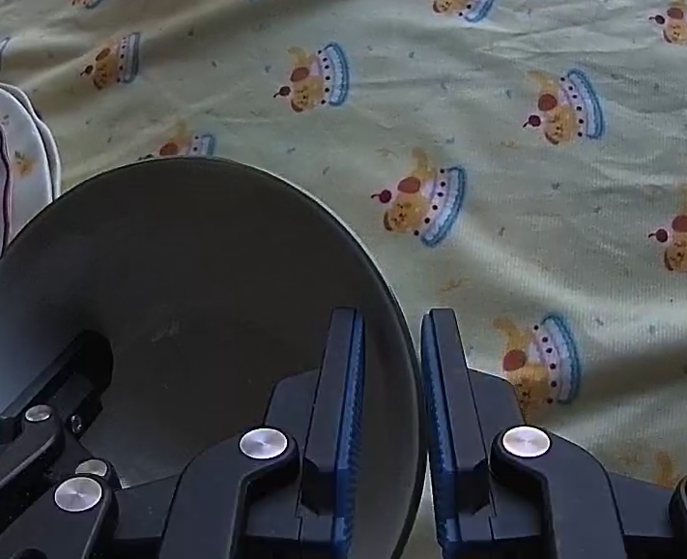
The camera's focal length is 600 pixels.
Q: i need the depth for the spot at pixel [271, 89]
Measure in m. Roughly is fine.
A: 0.28 metres
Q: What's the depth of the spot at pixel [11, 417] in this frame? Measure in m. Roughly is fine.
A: 0.13 metres
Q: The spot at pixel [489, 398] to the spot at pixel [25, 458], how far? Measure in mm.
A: 91 millimetres
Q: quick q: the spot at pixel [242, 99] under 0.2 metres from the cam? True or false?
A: false
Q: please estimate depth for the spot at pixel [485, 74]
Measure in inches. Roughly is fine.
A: 10 inches
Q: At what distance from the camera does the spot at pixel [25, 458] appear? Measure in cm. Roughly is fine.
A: 11 centimetres
